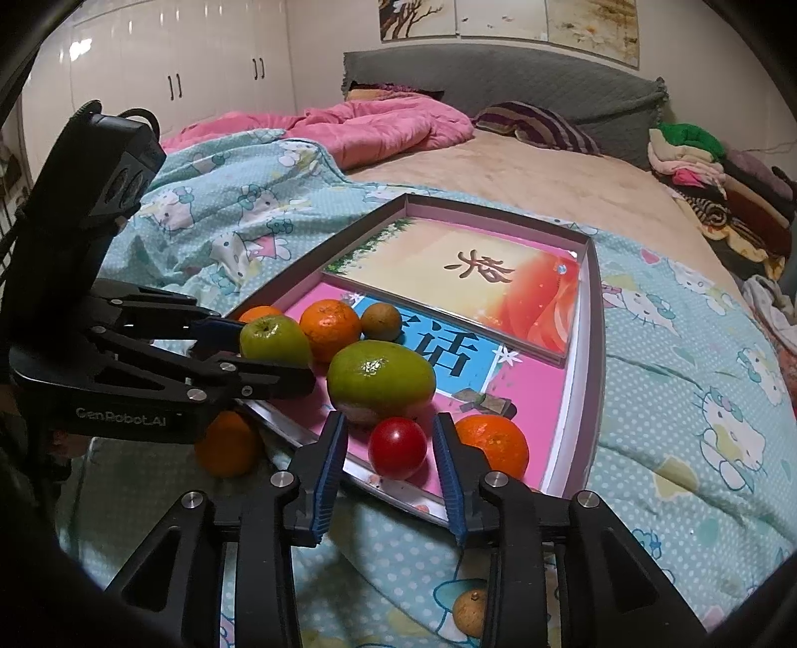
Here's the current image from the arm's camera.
Taking depth into account, the small brown fruit seen at (380, 320) and the green oval fruit seen at (377, 381) are six centimetres apart.
The green oval fruit seen at (377, 381) is roughly five centimetres across.
Comparing the small brown fruit seen at (380, 320) with the red fruit seen at (397, 444), the object at greater depth is the small brown fruit.
The distance between the camera and the green oval fruit seen at (377, 381) comes out to fourteen centimetres.
